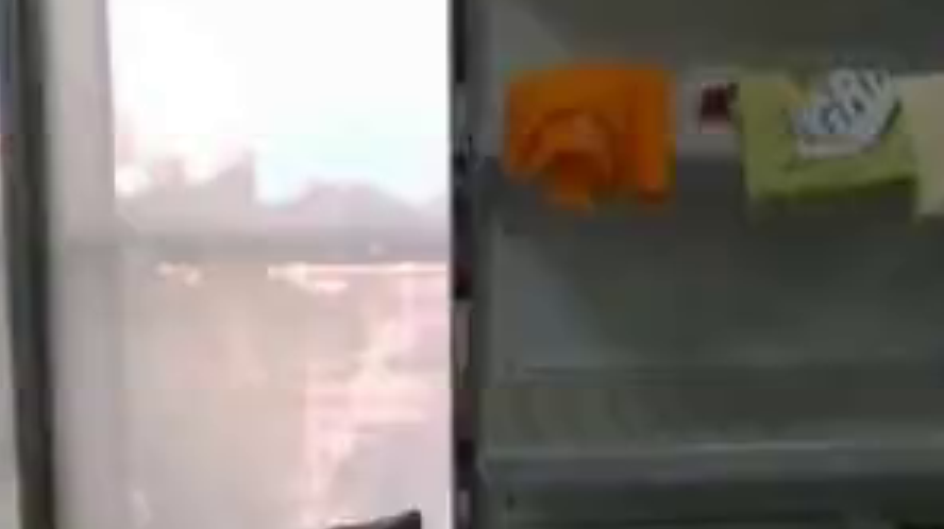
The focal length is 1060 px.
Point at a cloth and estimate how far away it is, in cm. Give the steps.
Location: (585, 109)
Edges: (505, 137), (671, 137)
Size in pixels = 671 − 505 = 166 px
Real size ≈ 17.9 cm
Distance from the camera = focal length × real size ÷ size in pixels = 1060 × 17.9 ÷ 166 = 114.3 cm
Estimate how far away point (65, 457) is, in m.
1.719
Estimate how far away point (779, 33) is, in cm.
155.5
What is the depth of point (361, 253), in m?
1.696
